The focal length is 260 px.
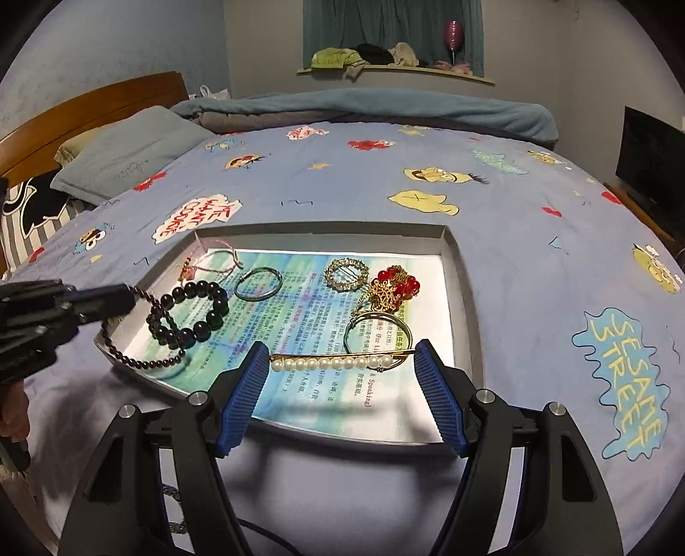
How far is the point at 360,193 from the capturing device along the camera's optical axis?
1.244ft

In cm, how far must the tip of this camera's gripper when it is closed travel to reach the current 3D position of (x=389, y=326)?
7.1

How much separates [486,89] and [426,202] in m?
2.094

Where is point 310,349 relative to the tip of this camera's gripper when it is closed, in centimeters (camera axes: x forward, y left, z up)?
(5.4, 2.2, -1.3)

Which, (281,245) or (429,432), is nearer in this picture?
(429,432)

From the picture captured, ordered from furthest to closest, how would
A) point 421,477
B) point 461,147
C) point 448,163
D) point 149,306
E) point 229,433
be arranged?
point 461,147 → point 448,163 → point 149,306 → point 421,477 → point 229,433

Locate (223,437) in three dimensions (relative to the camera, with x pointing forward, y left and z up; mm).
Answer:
(62, 34, -46)

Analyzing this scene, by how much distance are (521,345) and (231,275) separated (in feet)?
0.897

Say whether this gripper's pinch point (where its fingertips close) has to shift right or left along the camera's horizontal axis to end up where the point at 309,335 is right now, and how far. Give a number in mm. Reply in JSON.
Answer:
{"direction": "left", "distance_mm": 24}

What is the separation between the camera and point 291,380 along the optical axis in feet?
0.541

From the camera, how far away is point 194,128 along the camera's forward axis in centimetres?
92.7

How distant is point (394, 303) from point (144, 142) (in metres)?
1.094

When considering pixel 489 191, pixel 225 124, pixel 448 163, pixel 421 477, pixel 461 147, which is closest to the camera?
pixel 421 477

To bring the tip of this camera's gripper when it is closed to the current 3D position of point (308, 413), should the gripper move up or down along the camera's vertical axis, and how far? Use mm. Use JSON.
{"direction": "down", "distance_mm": 44}

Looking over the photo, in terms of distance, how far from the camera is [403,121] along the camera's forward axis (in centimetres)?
88.7

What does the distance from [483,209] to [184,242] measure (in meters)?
0.396

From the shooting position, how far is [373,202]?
35.3 cm

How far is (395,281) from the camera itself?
217 mm

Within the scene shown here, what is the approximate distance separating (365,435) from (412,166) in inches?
19.12

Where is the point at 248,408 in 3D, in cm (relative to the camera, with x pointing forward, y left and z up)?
(8.7, 3.5, -4.9)

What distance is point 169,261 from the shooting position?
0.256 m

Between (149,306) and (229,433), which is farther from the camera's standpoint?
(149,306)

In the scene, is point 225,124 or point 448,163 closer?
point 448,163

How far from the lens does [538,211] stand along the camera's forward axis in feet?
1.040

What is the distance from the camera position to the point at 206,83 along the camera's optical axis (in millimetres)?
1440

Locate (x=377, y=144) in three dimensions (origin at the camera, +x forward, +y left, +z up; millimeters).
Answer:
(627, -99, 357)

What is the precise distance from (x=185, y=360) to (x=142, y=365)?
0.046 meters
